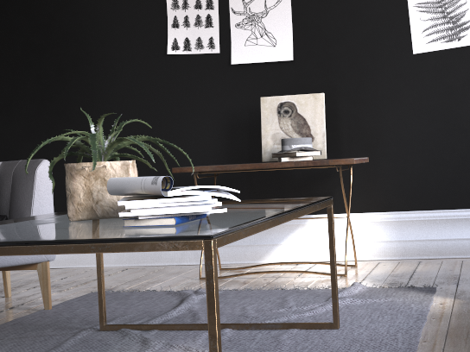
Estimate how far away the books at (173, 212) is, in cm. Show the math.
Edge pixels: (119, 215), (225, 208)
Real span ≈ 32.5 cm
Span in the image = √((225 - 119)² + (215 - 208)²) = 106 px
Focal length ≈ 770 px
Depth = focal length · real span / span in the image = 770 · 32.5 / 106 = 236.1 cm
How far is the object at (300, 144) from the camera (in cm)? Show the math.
Edge pixels: (274, 150), (320, 152)
Real span ≈ 29.6 cm
Span in the image = √((320 - 274)² + (152 - 150)²) = 46 px
Depth = focal length · real span / span in the image = 770 · 29.6 / 46 = 495.5 cm
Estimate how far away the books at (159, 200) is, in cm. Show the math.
Edge pixels: (117, 203), (211, 197)
Real span ≈ 27.8 cm
Span in the image = √((211 - 117)² + (203 - 197)²) = 94 px
Depth = focal length · real span / span in the image = 770 · 27.8 / 94 = 227.7 cm
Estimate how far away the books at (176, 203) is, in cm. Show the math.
Edge pixels: (118, 204), (218, 201)
Real span ≈ 29.7 cm
Span in the image = √((218 - 118)² + (204 - 201)²) = 100 px
Depth = focal length · real span / span in the image = 770 · 29.7 / 100 = 228.7 cm
